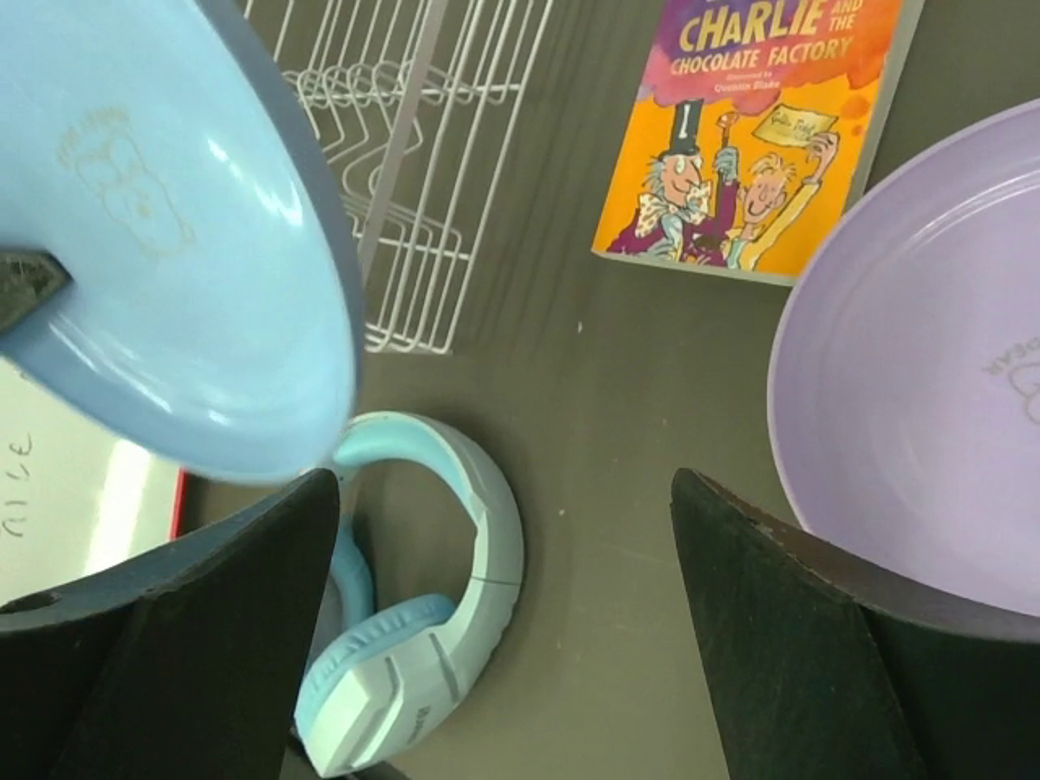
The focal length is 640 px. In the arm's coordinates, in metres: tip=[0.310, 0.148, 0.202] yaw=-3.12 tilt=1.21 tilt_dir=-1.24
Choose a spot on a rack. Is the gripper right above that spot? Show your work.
Rack: pixel (410, 88)
Where the gripper would land: (762, 511)
Gap right in the image ≈ -0.126 m
Gap up in the image ≈ 0.216 m
Image right, in the arm's axes = (cos(yaw), sin(yaw)) = (cos(-3.12), sin(-3.12)) = (-1.000, -0.022)
Image up, in the arm's axes = (-sin(yaw), cos(yaw)) = (0.022, -1.000)
Move = gap right · image right + gap up · image up = -0.126 · (-1.000, -0.022) + 0.216 · (0.022, -1.000) = (0.131, -0.213) m
Target = tip + move = (0.310, 0.148) + (0.131, -0.213) = (0.441, -0.065) m
Distance to move = √(0.131² + (-0.213)²) = 0.250 m
Lined up (within 0.02 m)? 0.250 ≥ 0.02, so no
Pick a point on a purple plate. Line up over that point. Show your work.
Purple plate: pixel (904, 372)
Where the gripper would land: (762, 511)
Gap right in the image ≈ 0.066 m
Gap up in the image ≈ 0.053 m
Image right, in the arm's axes = (cos(yaw), sin(yaw)) = (cos(-3.12), sin(-3.12)) = (-1.000, -0.022)
Image up, in the arm's axes = (-sin(yaw), cos(yaw)) = (0.022, -1.000)
Move = gap right · image right + gap up · image up = 0.066 · (-1.000, -0.022) + 0.053 · (0.022, -1.000) = (-0.065, -0.054) m
Target = tip + move = (0.310, 0.148) + (-0.065, -0.054) = (0.245, 0.094) m
Distance to move = √((-0.065)² + (-0.054)²) = 0.085 m
Lined up already (within 0.02 m)? 0.085 ≥ 0.02, so no
